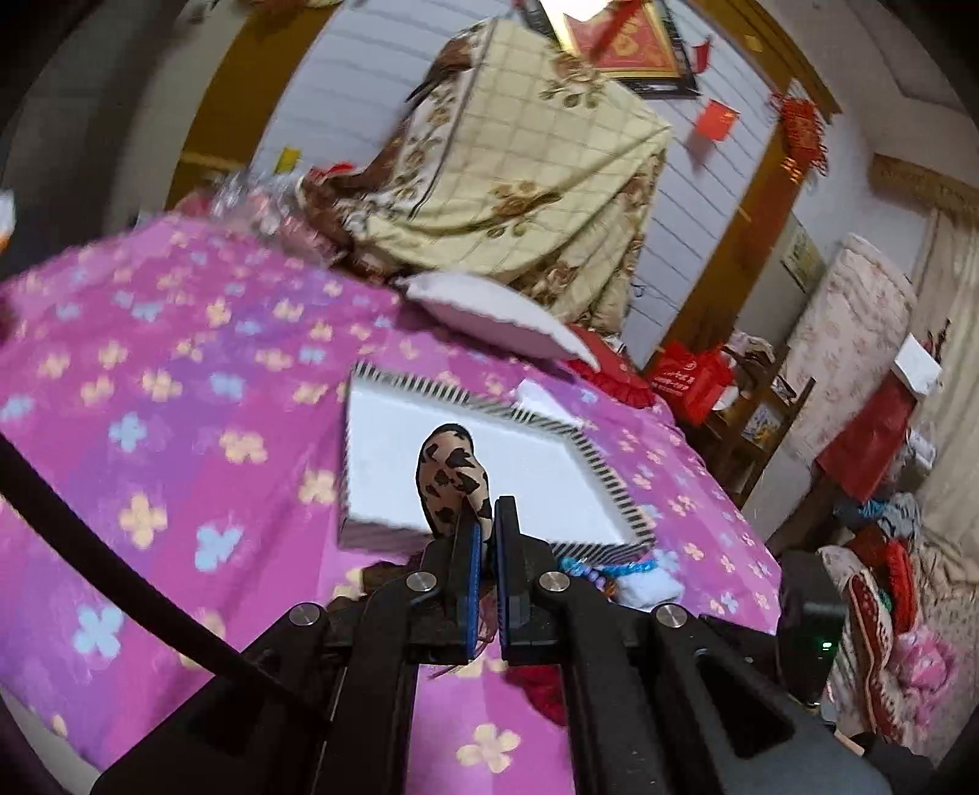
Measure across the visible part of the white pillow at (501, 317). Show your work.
True span ≈ 12.1 cm
Opposite edges: (490, 345), (513, 290)
Apparent span = √((513 - 490)² + (345 - 290)²) = 60 px
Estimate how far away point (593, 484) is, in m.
0.475
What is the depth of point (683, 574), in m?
0.388
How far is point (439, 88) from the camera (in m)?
0.757
